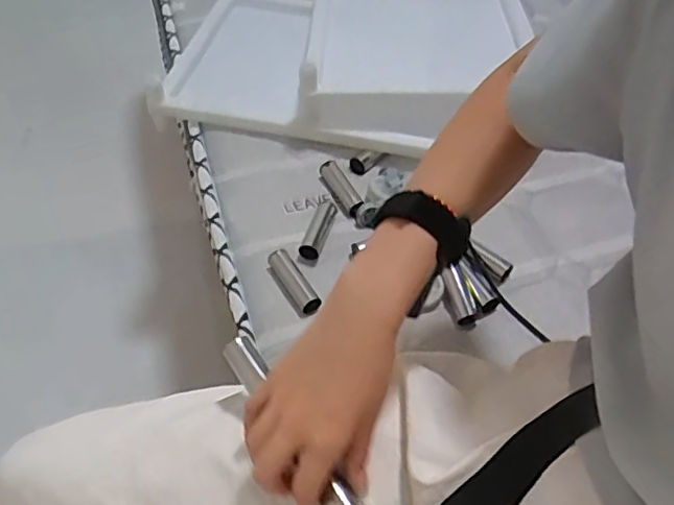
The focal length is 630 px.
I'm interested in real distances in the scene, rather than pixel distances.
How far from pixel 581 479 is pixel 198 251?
3.202 feet

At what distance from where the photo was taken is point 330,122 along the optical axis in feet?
2.500

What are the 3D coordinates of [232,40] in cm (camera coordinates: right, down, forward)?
(-15.5, -31.6, 93.4)

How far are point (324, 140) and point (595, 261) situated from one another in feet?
1.138

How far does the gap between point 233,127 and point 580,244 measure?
44.3cm

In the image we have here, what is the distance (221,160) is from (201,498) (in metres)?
0.445

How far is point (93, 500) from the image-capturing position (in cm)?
46.2

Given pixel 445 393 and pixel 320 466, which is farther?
pixel 445 393

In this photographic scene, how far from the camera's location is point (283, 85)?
1010 mm

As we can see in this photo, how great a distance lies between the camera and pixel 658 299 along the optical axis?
0.299 m

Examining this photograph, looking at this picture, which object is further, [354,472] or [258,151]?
[258,151]

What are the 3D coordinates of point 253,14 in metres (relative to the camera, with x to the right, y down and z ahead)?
(-0.127, -0.363, 0.956)

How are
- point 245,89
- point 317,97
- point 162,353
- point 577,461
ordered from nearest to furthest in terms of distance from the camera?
point 577,461, point 317,97, point 245,89, point 162,353

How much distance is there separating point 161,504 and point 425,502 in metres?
0.190

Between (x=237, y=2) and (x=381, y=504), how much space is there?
2.668 ft

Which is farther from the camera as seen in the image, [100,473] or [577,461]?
[100,473]

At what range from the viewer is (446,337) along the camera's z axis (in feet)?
2.032

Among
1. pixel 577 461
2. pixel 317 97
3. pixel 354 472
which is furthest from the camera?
pixel 317 97

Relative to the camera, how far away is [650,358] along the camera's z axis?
31.4cm

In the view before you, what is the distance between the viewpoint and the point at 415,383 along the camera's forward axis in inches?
17.45

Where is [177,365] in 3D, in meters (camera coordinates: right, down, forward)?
(-0.271, 0.192, 1.066)

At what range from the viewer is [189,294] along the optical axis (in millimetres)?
1146

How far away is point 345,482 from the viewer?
40.1 centimetres
